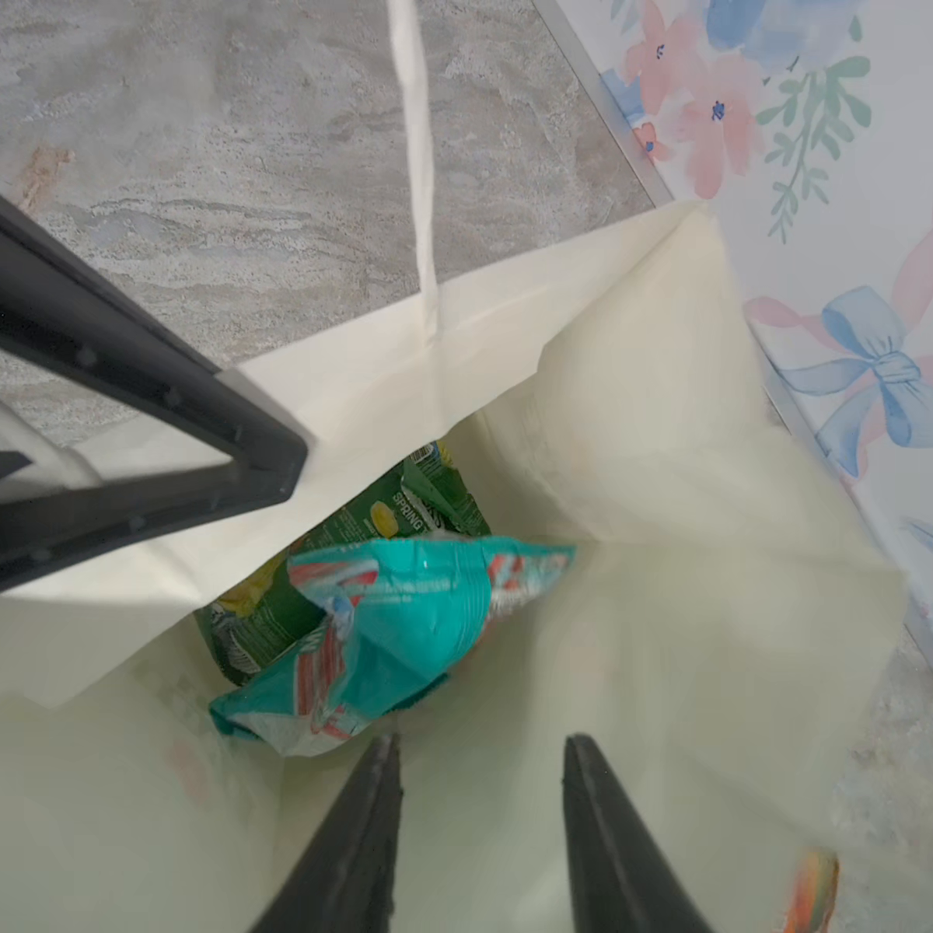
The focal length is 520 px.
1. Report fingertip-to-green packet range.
roughly 19.0 cm
